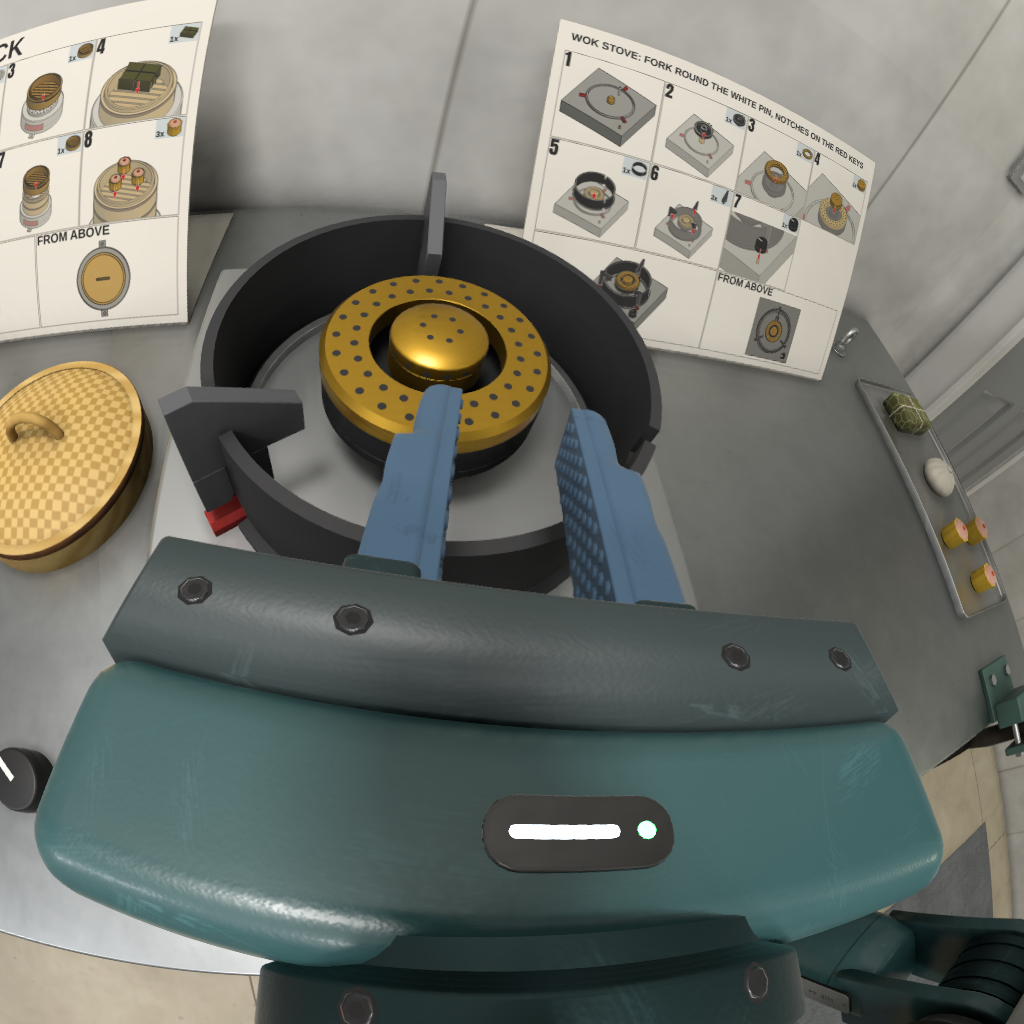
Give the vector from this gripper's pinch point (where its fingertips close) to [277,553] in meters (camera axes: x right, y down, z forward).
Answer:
(-0.111, 0.044, 0.083)

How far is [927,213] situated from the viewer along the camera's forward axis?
0.553 meters

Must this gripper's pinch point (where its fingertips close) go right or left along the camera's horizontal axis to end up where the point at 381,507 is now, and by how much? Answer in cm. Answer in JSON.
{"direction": "left", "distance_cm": 2.4}

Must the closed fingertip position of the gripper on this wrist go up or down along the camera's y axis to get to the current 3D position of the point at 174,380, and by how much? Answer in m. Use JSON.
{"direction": "up", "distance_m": 0.080}

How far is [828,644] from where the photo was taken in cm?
7.1

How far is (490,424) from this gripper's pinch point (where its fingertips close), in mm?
79

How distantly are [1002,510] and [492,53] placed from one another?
7.578 ft

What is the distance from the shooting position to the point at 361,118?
420 millimetres

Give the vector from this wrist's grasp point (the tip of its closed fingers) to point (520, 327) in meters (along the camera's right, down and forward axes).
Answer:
(0.005, -0.072, 0.115)

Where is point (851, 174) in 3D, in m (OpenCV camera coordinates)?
(0.398, -0.396, 0.439)

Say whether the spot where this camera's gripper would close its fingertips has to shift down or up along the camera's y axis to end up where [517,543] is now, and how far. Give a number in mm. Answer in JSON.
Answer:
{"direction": "down", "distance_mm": 36}

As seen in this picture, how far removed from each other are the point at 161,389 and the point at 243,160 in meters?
0.293

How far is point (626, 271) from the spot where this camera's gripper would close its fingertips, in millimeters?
383

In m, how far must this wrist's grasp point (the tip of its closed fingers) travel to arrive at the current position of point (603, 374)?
0.181

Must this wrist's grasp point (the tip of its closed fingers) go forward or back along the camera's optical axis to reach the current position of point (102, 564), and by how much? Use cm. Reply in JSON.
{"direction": "forward", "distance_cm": 12.2}

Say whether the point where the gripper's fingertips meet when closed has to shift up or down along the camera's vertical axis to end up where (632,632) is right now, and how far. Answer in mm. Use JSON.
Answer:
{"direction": "down", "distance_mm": 40}

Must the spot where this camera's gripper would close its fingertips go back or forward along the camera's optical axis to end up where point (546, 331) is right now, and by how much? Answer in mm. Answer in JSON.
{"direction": "forward", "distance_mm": 189}

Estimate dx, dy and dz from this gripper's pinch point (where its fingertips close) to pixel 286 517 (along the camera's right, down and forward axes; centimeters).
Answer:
(-8.5, 2.7, 3.6)

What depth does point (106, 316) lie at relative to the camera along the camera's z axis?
34.6cm

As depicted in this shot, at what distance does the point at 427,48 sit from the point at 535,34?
0.105 meters
